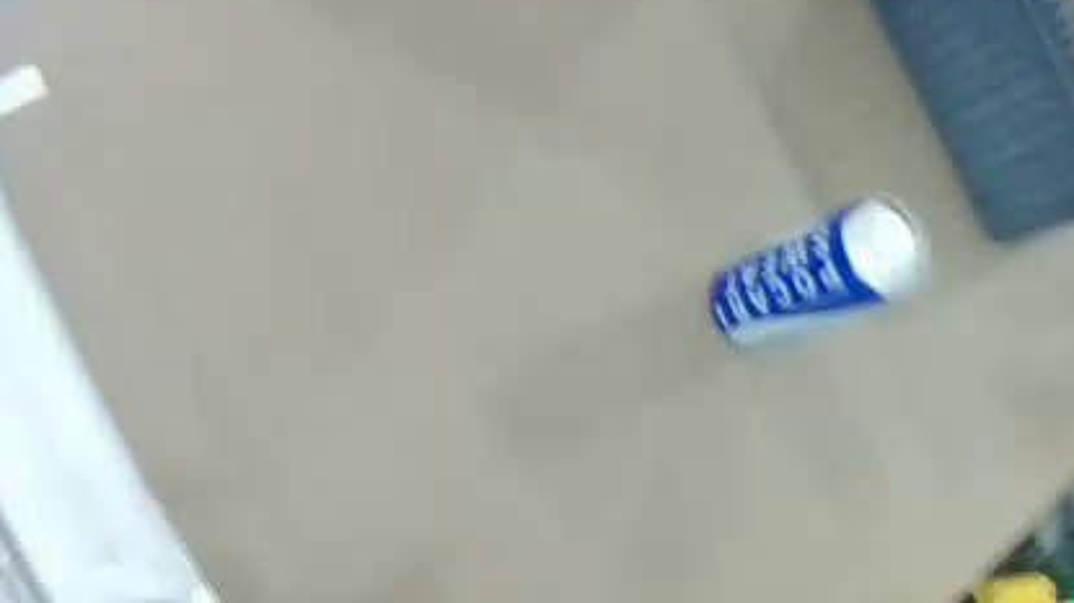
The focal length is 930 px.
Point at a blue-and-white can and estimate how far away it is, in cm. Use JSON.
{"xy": [863, 257], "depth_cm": 42.9}
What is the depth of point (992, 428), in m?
0.642
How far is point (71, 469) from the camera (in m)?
0.375
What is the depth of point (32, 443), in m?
0.368
